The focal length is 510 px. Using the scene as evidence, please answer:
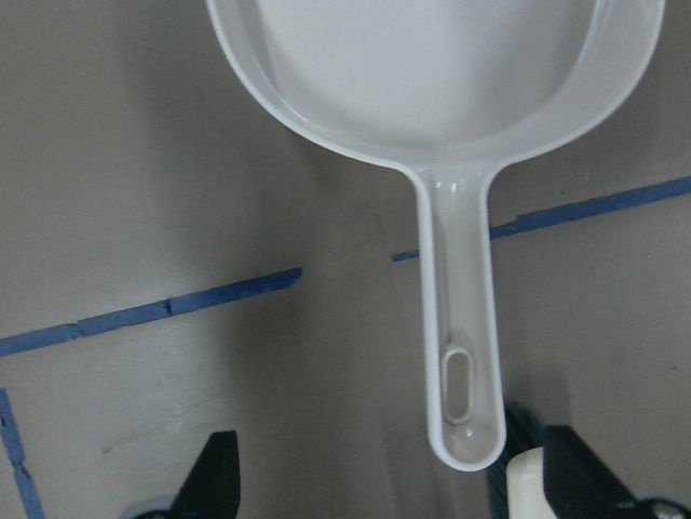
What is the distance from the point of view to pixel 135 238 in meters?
0.282

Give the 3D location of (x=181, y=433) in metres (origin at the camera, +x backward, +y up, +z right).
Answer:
(-0.304, -0.104, -0.104)

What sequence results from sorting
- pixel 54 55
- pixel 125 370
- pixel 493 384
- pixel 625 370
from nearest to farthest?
pixel 493 384, pixel 54 55, pixel 125 370, pixel 625 370

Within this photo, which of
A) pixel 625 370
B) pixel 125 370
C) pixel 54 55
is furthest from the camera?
pixel 625 370

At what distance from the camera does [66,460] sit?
302mm

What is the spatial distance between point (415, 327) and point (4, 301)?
0.770 feet

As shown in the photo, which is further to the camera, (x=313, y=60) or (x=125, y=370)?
(x=125, y=370)

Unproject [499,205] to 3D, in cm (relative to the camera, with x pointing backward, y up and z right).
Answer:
(-29.1, 3.1, 8.4)

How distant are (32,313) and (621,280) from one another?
345 millimetres

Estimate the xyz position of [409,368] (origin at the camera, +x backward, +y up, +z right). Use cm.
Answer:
(-30.6, -6.6, 3.4)

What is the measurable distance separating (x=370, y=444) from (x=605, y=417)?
5.94 inches

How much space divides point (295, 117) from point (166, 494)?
0.239m

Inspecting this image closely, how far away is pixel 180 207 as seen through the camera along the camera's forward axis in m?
0.280

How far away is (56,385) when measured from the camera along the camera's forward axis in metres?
0.294

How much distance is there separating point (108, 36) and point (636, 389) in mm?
370

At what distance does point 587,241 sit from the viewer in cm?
29.9

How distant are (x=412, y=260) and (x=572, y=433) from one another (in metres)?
0.171

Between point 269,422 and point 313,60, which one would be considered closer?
point 313,60

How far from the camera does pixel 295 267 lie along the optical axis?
29.1 centimetres

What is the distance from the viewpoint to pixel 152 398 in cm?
29.9

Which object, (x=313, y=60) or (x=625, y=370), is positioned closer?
(x=313, y=60)

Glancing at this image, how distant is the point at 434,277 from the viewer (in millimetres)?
222

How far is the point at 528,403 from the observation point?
31.6 cm
